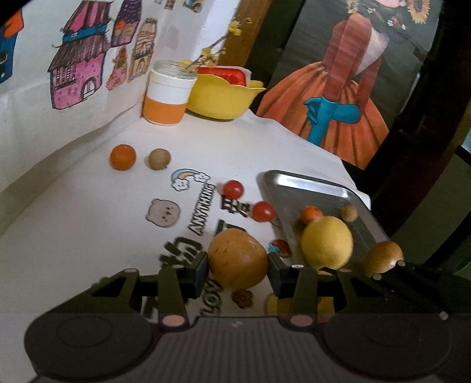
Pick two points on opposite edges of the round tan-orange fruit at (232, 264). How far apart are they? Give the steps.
Physical span ~ 3.7 cm
Opposite edges: (217, 281), (256, 239)
Apparent span = sqrt((256 - 217)**2 + (281 - 239)**2) = 57 px
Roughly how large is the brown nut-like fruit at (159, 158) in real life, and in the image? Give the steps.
Physical span ~ 2.6 cm
Opposite edges: (159, 148), (159, 170)
Apparent span = 170 - 148 = 22 px
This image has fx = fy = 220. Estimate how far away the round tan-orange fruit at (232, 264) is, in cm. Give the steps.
Depth = focal length * physical span / apparent span = 220 * 3.7 / 57 = 14.3 cm
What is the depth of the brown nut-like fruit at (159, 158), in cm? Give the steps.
Depth = focal length * physical span / apparent span = 220 * 2.6 / 22 = 26.0 cm
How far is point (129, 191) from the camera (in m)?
0.211
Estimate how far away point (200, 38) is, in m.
0.464
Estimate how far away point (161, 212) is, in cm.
20.8
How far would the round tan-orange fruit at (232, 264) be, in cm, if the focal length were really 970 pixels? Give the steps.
Depth = focal length * physical span / apparent span = 970 * 3.7 / 57 = 63.0 cm
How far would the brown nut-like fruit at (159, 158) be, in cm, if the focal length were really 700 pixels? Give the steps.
Depth = focal length * physical span / apparent span = 700 * 2.6 / 22 = 82.7 cm
